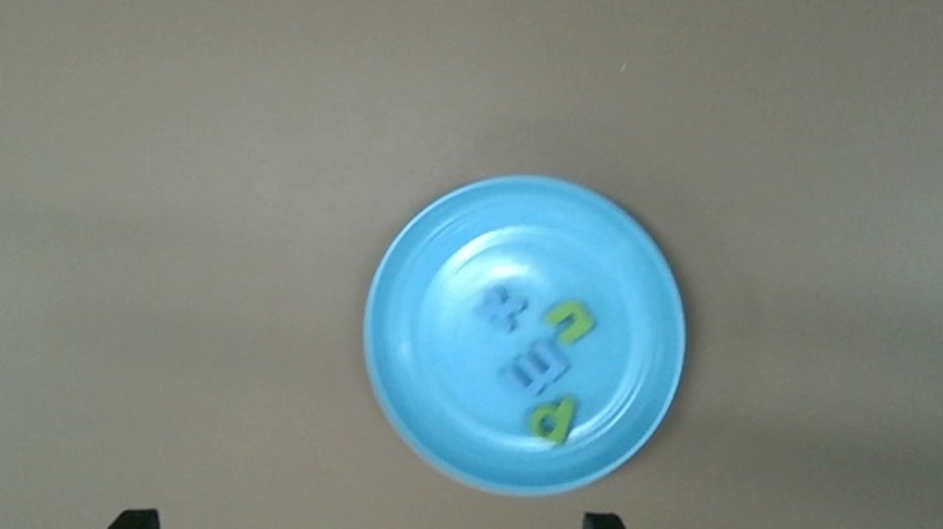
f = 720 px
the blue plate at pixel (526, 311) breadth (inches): 8
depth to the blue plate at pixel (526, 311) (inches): 18
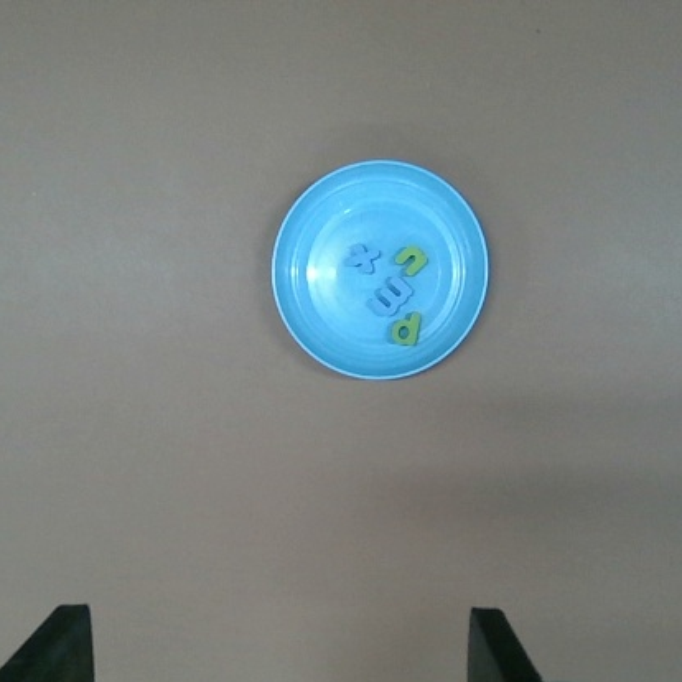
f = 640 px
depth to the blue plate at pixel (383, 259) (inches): 24
